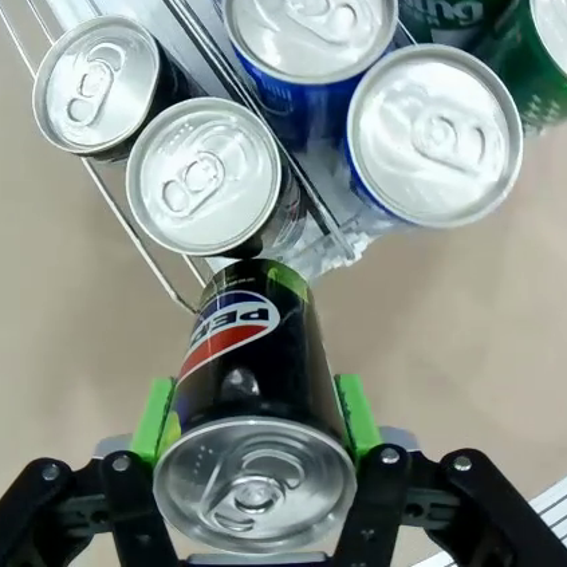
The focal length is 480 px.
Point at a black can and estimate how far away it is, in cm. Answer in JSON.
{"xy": [254, 473], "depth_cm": 10.3}
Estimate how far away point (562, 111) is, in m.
0.15
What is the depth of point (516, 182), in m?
0.26
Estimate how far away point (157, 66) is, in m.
0.15
